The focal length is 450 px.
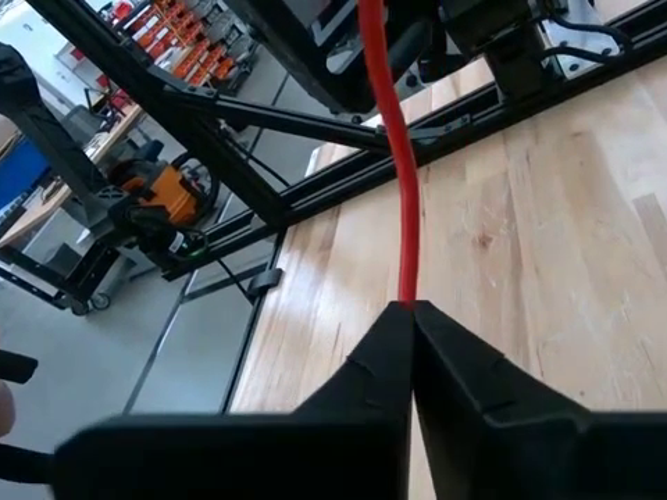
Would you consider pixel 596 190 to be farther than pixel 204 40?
No

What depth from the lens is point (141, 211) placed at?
2.328ft

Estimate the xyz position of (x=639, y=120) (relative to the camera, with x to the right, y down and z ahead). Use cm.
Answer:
(26.3, -11.1, 36.5)

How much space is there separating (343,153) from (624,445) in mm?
666

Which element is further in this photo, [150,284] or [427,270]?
[150,284]

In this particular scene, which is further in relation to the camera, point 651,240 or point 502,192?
point 502,192

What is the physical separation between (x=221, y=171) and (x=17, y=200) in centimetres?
312.8

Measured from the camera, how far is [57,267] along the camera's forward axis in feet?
10.95

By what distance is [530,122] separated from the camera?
0.45 m

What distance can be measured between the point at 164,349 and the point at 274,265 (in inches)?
82.68

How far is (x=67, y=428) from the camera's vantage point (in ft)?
8.54

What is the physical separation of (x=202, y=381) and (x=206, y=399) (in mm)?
121

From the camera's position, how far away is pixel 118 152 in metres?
3.36

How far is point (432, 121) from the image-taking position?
1.786ft

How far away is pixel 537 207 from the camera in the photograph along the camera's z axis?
1.237 ft

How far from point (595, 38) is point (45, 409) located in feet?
11.50

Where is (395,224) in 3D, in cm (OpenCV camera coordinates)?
(6.9, -2.8, 49.3)

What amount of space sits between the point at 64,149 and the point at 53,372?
10.597 ft

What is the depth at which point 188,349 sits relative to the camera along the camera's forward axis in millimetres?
2304

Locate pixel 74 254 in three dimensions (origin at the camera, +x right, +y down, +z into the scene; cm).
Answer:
(-191.1, 3.6, 344.2)

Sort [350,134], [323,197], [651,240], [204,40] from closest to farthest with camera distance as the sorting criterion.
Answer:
[651,240]
[350,134]
[323,197]
[204,40]

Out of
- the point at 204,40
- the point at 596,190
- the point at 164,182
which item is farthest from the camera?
the point at 204,40

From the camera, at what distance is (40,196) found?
3033mm
